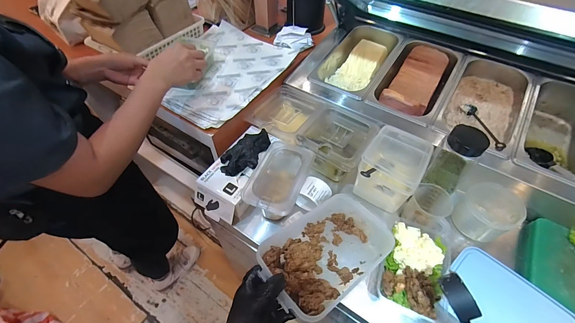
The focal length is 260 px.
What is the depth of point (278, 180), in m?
0.55
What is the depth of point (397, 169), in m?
0.56
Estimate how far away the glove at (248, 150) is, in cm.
61.1
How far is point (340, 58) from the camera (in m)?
0.76
